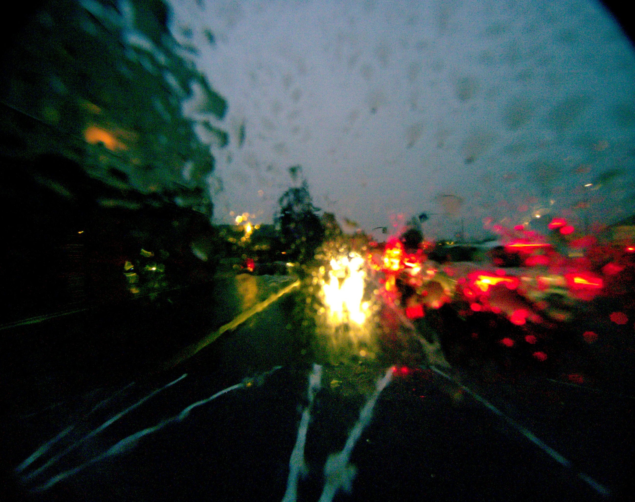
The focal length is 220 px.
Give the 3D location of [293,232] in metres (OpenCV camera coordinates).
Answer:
(-3.60, -3.03, 32.09)

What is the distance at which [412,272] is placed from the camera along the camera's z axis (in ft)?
28.3

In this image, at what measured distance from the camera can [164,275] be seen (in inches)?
423

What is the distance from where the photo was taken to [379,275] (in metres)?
14.8

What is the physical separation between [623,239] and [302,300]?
52.8m

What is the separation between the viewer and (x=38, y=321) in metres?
4.87

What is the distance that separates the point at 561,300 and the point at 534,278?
0.50 metres

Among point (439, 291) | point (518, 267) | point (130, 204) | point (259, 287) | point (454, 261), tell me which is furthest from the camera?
point (259, 287)

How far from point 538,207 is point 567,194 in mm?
337

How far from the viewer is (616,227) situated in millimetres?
33801

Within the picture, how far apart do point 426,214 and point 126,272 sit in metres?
29.5

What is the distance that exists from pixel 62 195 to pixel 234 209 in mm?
12581

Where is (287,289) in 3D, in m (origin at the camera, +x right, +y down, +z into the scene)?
(-1.30, 1.51, 9.43)

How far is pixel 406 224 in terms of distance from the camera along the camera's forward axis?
3638cm

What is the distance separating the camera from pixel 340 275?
51.8ft

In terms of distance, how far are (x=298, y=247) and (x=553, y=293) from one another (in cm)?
2964

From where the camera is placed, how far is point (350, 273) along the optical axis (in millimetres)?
15799

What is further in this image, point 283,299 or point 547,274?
point 283,299

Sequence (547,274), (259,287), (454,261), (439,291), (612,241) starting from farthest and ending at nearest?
1. (612,241)
2. (259,287)
3. (439,291)
4. (454,261)
5. (547,274)

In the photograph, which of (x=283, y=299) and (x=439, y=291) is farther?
(x=283, y=299)

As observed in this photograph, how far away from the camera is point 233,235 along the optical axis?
2213 inches

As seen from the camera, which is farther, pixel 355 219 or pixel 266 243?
pixel 355 219

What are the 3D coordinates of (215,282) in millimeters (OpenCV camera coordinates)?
(-5604, 1553, 12162)
